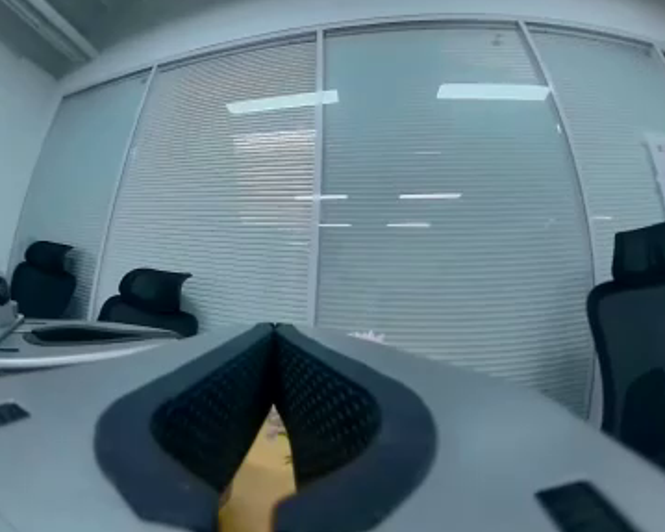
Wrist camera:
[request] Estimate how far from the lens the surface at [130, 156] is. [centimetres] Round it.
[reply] Close to 118 cm.
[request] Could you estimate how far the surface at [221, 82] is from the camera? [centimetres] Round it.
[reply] About 116 cm from the camera.
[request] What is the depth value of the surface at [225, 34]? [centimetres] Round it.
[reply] 118 cm, roughly.
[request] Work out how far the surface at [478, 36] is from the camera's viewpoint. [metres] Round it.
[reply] About 1.03 m.
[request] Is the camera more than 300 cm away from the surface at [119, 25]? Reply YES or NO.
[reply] NO
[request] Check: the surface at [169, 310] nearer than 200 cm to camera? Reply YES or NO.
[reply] YES
